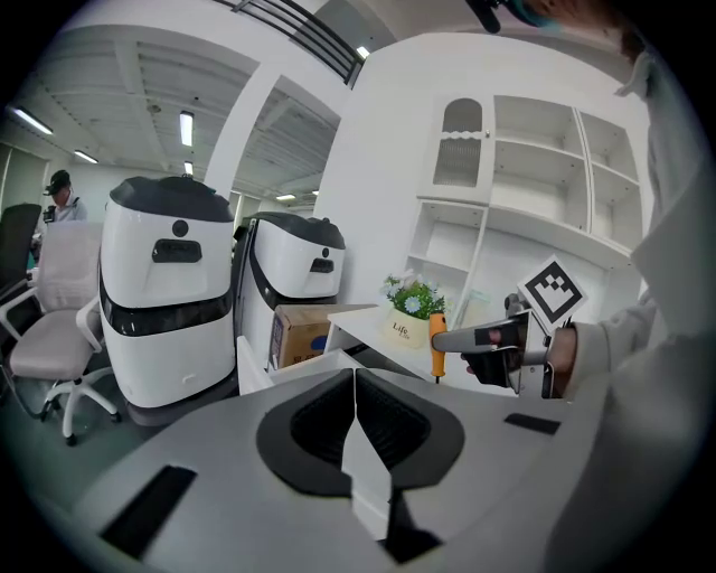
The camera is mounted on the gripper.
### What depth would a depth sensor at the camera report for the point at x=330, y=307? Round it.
About 77cm.

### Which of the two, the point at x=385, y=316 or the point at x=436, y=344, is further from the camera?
The point at x=385, y=316.

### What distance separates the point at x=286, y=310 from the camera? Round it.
About 60cm.

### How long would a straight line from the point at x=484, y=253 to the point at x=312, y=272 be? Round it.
About 86cm.

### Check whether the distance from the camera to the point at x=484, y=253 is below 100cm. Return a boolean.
True

